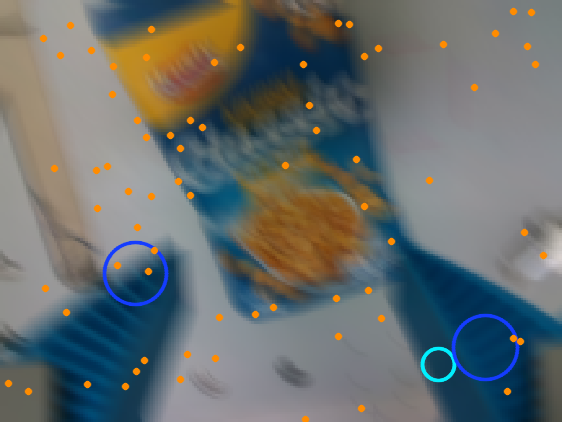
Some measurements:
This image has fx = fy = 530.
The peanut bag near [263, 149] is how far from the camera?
339 millimeters.
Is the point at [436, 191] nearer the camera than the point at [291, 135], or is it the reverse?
The point at [291, 135].
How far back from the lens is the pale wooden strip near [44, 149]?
369 millimeters.
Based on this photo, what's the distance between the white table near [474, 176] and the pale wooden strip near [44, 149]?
303 millimeters.
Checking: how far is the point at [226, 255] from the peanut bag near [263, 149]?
92 millimeters.
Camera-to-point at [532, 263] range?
402 millimeters.
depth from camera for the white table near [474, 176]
387 millimeters.
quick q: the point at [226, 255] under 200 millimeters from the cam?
No.
